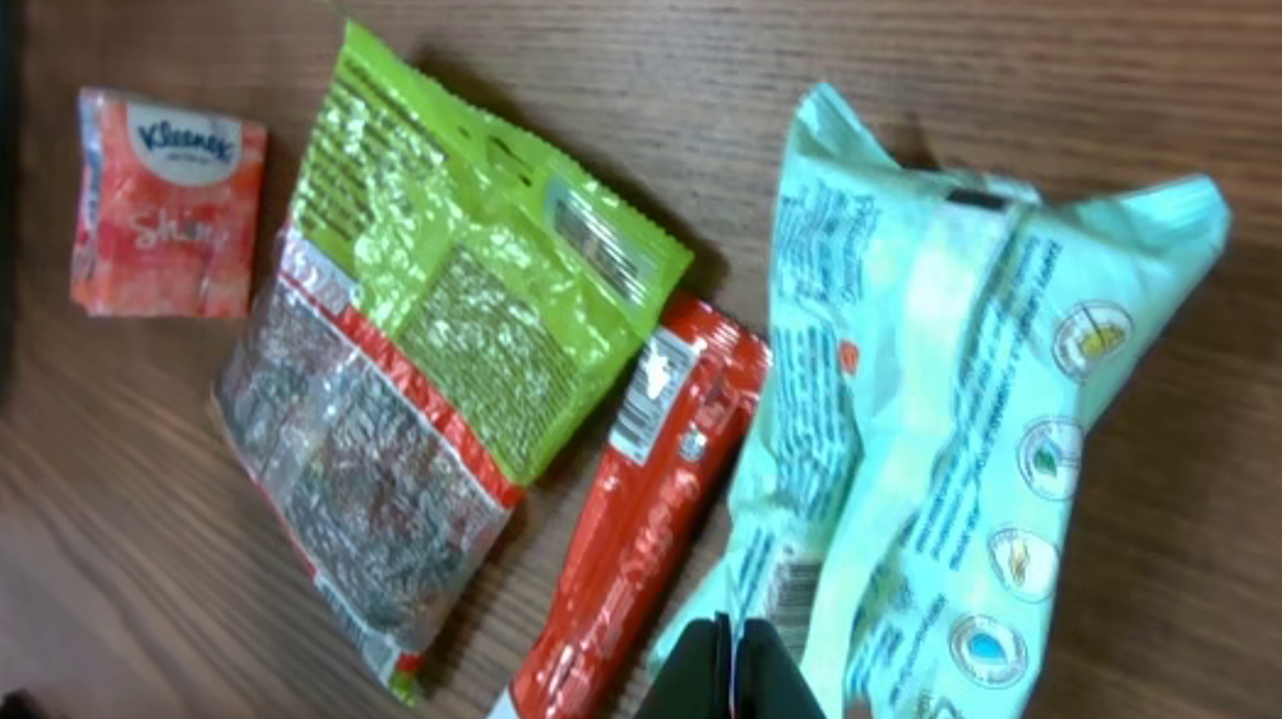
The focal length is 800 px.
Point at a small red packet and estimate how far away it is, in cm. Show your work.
Location: (170, 160)
Endpoints: (163, 314), (172, 109)
Span in pixels = √((172 - 163)² + (314 - 109)²) = 205 px
Real span ≈ 7.1 cm
Depth = focal length × real span / span in pixels = 800 × 7.1 / 205 = 27.7 cm
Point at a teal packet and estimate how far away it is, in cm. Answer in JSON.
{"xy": [840, 517], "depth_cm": 15.4}
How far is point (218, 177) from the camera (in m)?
0.281
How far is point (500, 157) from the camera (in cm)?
21.7
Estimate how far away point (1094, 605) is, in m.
0.153
